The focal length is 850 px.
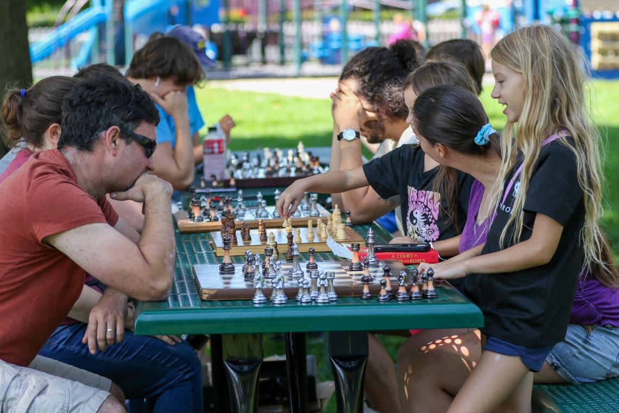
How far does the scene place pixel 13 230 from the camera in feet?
8.26

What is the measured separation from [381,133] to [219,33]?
2068cm

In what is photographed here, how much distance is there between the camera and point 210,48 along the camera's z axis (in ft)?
68.4

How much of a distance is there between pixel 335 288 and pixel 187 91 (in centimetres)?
381

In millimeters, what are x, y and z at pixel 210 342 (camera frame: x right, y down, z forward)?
(-436, 599, 3749)

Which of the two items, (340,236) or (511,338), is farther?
(340,236)

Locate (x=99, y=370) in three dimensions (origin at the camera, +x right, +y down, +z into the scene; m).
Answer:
(-0.74, 0.58, 2.99)

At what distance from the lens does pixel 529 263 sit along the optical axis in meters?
2.62

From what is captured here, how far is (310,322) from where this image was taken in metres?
2.28

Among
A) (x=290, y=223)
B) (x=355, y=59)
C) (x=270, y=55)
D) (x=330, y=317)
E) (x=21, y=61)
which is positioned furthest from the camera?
(x=270, y=55)

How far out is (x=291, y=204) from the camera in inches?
138

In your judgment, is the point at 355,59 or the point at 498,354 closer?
the point at 498,354

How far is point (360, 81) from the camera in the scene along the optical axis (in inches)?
161

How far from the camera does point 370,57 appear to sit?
13.5ft

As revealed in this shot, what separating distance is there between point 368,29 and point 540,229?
2702cm

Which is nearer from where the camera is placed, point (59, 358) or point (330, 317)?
point (330, 317)

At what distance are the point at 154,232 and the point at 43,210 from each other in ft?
1.14

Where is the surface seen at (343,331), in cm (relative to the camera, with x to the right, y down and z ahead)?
(10, 36, 246)

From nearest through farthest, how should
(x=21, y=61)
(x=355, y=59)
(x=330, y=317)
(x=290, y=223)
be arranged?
(x=330, y=317) → (x=290, y=223) → (x=355, y=59) → (x=21, y=61)

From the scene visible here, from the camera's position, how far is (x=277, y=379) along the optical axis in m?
4.09

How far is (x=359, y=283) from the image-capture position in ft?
8.14

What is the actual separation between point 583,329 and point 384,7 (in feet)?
124

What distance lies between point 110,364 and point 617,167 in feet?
26.6
